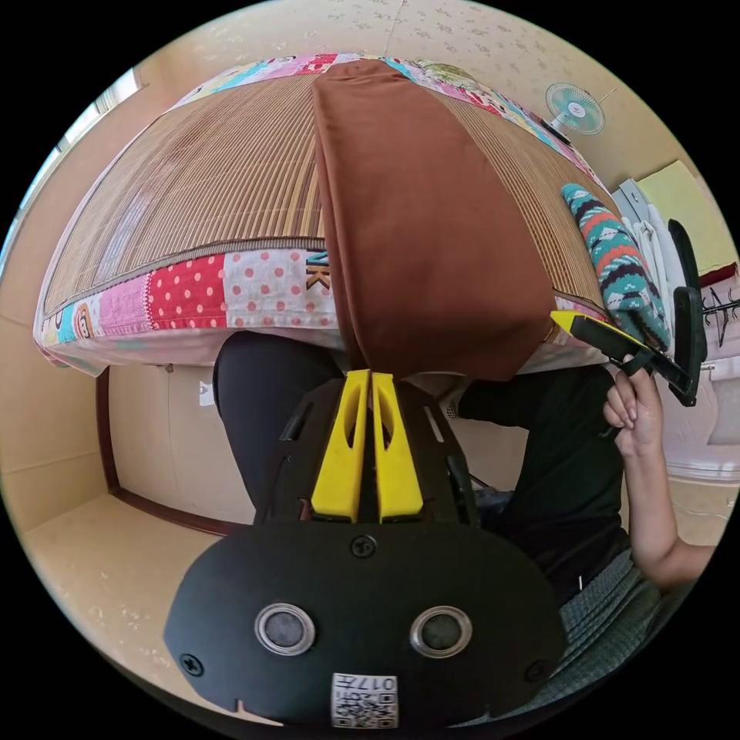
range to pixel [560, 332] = 28.1 centimetres
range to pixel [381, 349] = 25.2 centimetres
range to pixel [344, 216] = 18.9 centimetres
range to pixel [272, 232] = 18.7 centimetres
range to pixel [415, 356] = 26.8 centimetres
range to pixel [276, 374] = 22.4 centimetres
